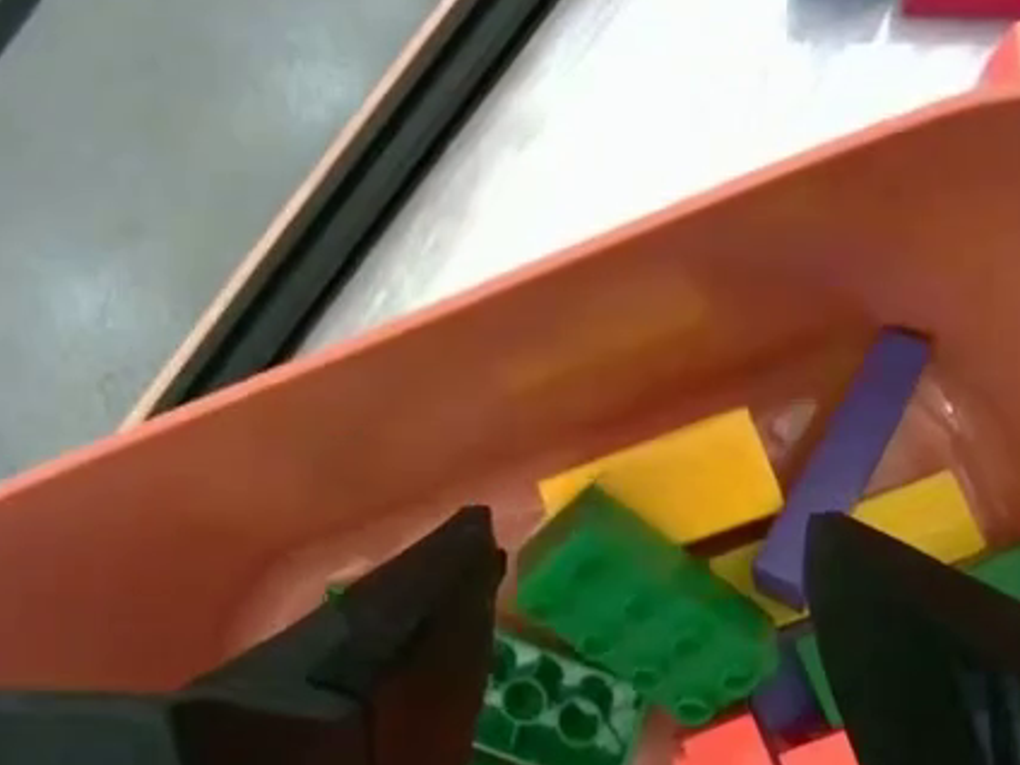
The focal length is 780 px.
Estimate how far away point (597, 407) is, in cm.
20.4
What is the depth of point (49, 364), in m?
1.214
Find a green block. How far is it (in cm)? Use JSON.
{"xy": [617, 590], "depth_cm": 18.5}
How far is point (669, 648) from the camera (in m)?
0.187
